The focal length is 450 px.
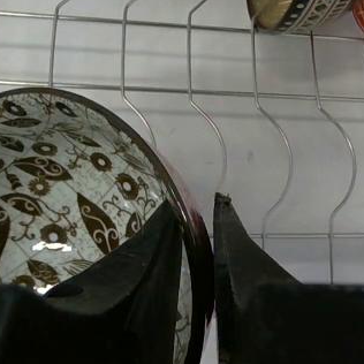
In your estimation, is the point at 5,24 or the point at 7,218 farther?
the point at 5,24

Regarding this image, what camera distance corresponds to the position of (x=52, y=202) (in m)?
0.184

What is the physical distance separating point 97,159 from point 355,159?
20.7cm

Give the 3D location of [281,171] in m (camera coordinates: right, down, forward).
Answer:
(0.067, -0.007, 0.303)

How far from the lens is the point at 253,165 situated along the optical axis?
302 millimetres

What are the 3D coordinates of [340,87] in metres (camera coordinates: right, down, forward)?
(0.115, -0.068, 0.319)

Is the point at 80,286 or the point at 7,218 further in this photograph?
the point at 7,218

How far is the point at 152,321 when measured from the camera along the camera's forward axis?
0.082m

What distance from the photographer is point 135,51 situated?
1.014ft

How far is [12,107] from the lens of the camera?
144mm

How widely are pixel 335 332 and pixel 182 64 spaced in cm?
29.3

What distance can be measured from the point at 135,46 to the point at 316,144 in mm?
142

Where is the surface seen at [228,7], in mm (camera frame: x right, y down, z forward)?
(34, -127, 321)

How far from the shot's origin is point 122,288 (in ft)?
0.262

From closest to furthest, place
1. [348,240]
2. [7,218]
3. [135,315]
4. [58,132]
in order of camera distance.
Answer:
[135,315]
[58,132]
[7,218]
[348,240]

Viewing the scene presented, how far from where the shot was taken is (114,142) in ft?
0.512

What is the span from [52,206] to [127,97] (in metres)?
0.135

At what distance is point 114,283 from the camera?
0.082 meters

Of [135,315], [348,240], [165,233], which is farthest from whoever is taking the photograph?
[348,240]

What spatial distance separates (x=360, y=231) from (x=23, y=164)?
223 mm

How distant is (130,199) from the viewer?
0.174m

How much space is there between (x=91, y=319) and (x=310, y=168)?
0.909ft

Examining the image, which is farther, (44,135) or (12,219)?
(12,219)
